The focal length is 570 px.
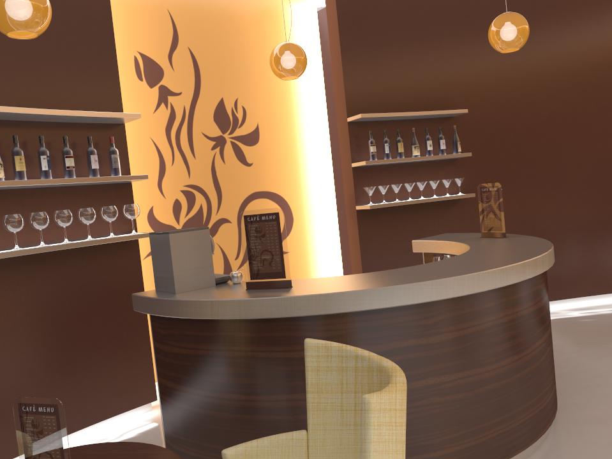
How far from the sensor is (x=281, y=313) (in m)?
2.67

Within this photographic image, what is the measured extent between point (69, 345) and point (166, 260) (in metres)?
1.33

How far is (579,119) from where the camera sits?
6.30 m

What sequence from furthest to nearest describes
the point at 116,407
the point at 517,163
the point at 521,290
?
the point at 517,163 > the point at 116,407 > the point at 521,290

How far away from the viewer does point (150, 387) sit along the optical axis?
438 cm

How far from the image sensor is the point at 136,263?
14.2 ft

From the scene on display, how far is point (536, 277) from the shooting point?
10.5 ft

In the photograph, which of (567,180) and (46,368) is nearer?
(46,368)

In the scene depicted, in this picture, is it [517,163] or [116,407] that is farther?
[517,163]

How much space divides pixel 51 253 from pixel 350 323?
228cm

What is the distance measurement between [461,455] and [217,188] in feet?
11.7

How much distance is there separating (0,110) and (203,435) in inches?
88.0

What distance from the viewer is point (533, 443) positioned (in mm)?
3091

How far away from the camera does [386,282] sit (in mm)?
2755

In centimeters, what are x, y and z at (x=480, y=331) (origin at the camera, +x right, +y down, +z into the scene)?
(88, 51, 284)

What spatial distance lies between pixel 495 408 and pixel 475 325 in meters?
0.46

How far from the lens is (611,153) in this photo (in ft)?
20.8

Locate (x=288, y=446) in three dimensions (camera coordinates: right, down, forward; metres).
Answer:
(-0.06, 0.81, 2.12)

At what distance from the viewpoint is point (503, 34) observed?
416 cm

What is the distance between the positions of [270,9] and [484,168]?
2.85 metres

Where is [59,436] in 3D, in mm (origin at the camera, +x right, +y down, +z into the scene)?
(-768, 645, 1773)

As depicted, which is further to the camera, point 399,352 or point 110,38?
point 110,38

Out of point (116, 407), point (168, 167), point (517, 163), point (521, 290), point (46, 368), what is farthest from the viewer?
point (517, 163)
